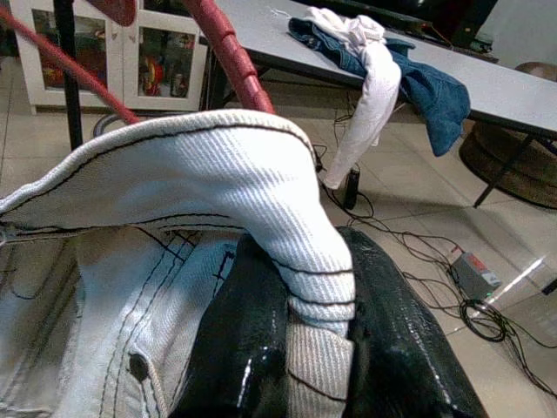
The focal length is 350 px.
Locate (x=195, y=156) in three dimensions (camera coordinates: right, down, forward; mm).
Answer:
(-15, -9, 62)

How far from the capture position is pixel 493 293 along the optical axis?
4.463ft

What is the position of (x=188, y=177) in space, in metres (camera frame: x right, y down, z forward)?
(-0.017, -0.005, 0.067)

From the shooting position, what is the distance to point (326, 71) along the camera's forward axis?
721mm

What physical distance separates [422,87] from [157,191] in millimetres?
784

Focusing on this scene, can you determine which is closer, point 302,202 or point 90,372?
point 302,202

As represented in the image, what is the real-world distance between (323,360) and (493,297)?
1.560 m

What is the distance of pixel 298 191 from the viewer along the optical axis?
0.062m

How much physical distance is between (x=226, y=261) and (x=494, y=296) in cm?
155.7

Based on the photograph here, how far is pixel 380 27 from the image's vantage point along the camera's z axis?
32.65 inches

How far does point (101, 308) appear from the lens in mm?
110

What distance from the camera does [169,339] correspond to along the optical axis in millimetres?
98

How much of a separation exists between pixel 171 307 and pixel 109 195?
0.039 m

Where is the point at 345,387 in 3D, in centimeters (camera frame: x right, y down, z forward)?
(1.2, 3.2, 6.2)

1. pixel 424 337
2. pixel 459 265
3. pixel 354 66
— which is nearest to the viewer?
pixel 424 337

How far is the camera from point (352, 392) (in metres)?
0.061

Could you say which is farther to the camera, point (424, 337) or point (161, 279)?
point (161, 279)

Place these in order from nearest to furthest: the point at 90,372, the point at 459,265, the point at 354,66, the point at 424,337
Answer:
the point at 424,337
the point at 90,372
the point at 354,66
the point at 459,265

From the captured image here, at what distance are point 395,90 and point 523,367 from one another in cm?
102.3

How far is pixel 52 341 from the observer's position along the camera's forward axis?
5.15 inches

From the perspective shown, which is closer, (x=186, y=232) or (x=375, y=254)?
(x=375, y=254)

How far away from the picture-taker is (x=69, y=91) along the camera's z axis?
69.3 centimetres
